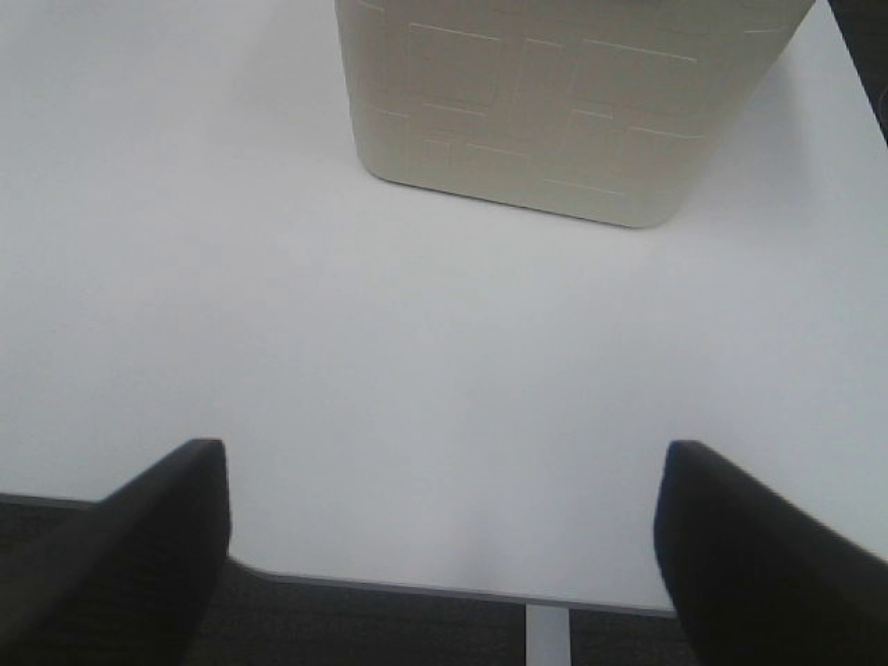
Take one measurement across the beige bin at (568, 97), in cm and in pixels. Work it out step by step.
Real size ≈ 18.0 cm
Edges: (350, 114), (736, 114)
Apparent size = 736 − 350 = 386 px
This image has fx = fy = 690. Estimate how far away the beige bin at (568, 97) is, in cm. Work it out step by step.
Depth = focal length × real size ÷ apparent size = 690 × 18.0 ÷ 386 = 32.2 cm
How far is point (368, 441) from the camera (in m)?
0.302
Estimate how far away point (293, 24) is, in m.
0.484
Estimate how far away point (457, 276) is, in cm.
36.0
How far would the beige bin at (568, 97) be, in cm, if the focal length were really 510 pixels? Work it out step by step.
Depth = focal length × real size ÷ apparent size = 510 × 18.0 ÷ 386 = 23.8 cm
